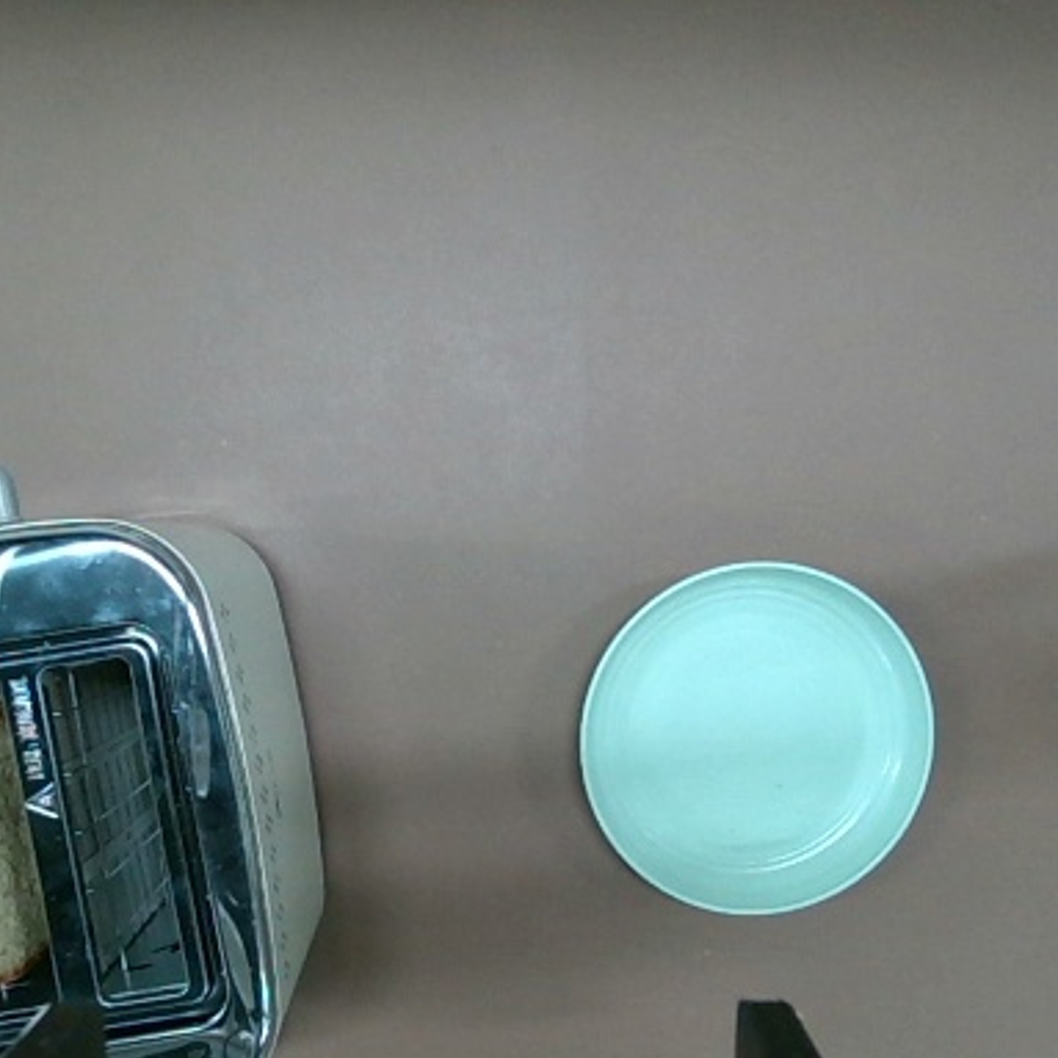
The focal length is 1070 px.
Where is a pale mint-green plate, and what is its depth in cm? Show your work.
Location: (755, 716)
Opposite edges: (581, 738), (932, 738)
Span in pixels = 932 − 581 = 351 px
Real span ≈ 19.8 cm
Distance from the camera = focal length × real span / span in pixels = 1070 × 19.8 / 351 = 60.4 cm
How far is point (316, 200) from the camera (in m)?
0.581
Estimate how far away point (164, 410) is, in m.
0.587
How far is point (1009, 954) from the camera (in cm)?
63.1
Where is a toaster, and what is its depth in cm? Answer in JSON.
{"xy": [131, 642], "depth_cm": 41.6}
